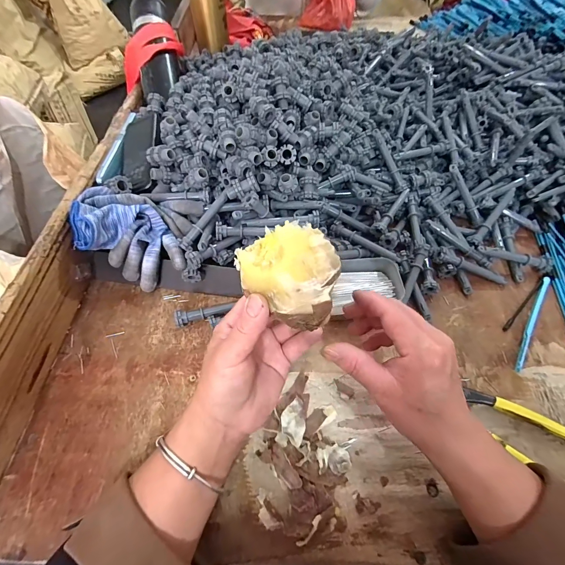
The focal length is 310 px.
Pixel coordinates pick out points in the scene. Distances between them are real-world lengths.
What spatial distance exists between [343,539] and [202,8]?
2.688ft

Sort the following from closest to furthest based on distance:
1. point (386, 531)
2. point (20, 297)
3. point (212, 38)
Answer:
1. point (386, 531)
2. point (20, 297)
3. point (212, 38)

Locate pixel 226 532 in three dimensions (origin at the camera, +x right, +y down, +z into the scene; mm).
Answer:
(-47, 209, 257)

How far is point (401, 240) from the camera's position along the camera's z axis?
413 mm

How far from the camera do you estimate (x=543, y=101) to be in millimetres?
493

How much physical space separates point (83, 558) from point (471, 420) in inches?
10.51

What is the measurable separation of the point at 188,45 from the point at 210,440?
895 millimetres

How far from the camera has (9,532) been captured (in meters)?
0.260

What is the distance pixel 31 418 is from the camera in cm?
30.8

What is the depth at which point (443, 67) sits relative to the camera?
573 mm

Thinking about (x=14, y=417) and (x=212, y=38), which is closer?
(x=14, y=417)

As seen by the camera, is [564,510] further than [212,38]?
No

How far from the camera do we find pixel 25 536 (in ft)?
0.847

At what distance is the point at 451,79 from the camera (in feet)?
1.852

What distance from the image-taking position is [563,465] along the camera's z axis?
284mm

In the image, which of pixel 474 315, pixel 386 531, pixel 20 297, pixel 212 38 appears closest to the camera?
pixel 386 531

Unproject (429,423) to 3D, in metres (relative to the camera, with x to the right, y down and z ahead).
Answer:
(0.098, 0.094, 0.205)

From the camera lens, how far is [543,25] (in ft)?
2.485

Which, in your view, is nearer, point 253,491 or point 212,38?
point 253,491

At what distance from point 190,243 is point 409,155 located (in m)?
0.349

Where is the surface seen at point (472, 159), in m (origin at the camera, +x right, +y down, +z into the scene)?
(0.278, -0.180, 0.450)

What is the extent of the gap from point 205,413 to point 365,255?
0.887ft

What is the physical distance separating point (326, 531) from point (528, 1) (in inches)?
50.54
